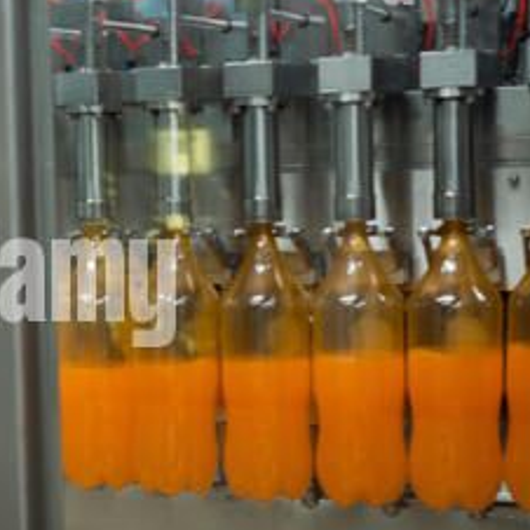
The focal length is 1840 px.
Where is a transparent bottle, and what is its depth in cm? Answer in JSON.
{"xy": [456, 378], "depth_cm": 189.4}
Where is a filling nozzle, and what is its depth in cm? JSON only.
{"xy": [453, 85], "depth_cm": 187.0}
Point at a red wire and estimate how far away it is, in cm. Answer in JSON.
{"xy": [521, 5], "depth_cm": 194.1}
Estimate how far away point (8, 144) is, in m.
1.675
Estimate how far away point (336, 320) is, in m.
1.926
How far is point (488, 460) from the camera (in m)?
1.897
